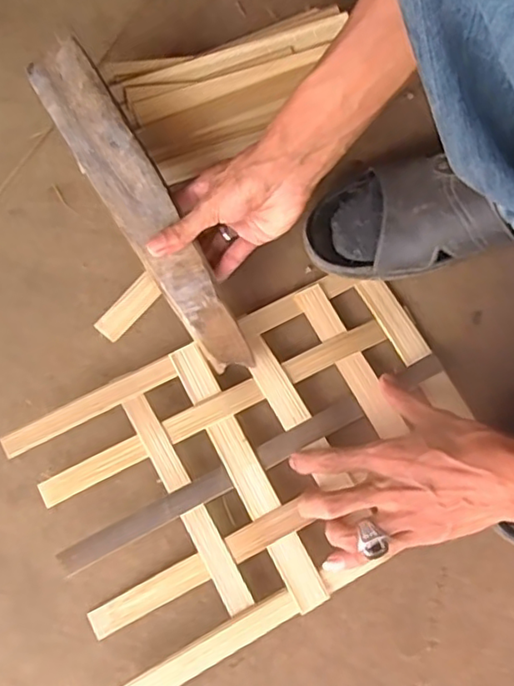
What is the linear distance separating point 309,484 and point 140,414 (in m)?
0.15

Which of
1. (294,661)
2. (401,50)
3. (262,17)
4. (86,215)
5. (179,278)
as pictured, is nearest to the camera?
(401,50)

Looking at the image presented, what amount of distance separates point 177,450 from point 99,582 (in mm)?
116

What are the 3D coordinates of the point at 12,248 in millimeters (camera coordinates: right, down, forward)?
(-227, -88, 569)

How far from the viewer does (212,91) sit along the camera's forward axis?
1.910 feet

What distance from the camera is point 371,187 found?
54.7 centimetres

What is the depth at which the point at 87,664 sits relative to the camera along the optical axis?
45.8 cm

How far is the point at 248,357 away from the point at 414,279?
6.69 inches

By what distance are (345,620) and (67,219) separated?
42.4 cm

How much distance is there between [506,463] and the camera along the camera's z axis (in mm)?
400

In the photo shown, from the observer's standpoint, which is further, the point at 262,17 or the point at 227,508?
the point at 262,17

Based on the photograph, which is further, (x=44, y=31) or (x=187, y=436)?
(x=44, y=31)

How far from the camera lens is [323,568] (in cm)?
46.5

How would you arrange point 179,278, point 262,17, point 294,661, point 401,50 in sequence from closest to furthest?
point 401,50 < point 294,661 < point 179,278 < point 262,17

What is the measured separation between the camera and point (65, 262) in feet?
1.84

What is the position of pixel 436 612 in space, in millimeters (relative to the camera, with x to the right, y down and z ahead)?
(136, 204, 466)

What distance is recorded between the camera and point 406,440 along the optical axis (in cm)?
43.7

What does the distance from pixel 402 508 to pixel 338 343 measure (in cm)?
15.3

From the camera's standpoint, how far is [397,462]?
0.43m

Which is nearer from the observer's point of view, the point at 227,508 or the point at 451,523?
the point at 451,523

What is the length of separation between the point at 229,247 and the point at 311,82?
15.6 centimetres

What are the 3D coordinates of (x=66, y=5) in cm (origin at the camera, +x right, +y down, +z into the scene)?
(-20.1, -35.6, 64.3)

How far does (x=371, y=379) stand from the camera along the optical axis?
20.24 inches
